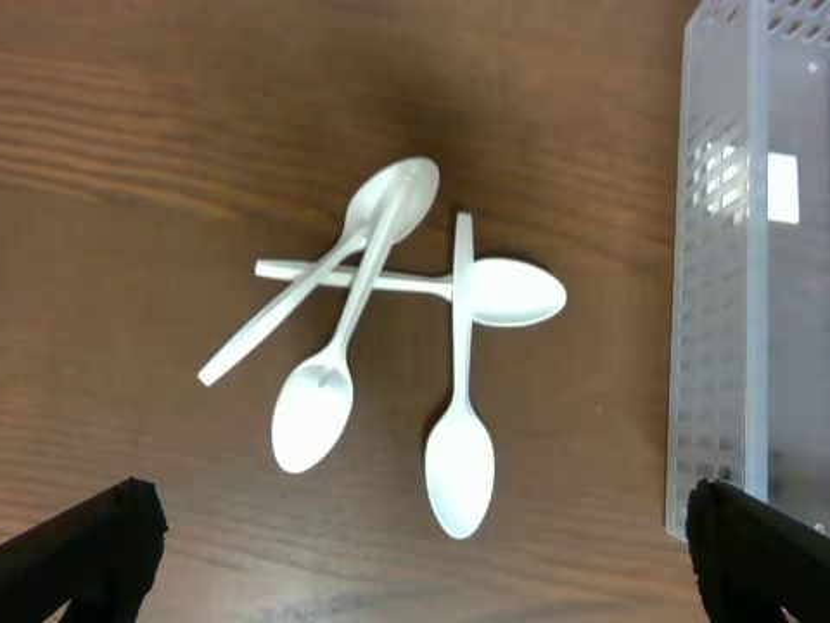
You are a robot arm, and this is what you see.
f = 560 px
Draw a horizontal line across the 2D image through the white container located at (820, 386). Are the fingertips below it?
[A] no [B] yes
B
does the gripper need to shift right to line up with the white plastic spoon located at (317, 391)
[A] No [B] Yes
A
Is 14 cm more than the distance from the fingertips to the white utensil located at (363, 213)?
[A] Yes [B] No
B
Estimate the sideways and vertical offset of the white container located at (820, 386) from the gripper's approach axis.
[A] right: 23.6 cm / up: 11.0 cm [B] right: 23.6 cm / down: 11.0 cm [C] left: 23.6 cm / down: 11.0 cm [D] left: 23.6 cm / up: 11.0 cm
B
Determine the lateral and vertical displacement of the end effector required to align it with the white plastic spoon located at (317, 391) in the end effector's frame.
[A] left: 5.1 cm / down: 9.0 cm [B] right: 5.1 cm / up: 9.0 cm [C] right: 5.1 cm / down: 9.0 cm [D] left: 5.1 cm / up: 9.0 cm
A
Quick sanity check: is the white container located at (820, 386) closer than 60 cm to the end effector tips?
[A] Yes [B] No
A
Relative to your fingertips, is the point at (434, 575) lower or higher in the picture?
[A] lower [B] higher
A
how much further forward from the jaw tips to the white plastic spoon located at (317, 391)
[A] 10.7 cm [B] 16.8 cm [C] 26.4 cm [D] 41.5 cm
B
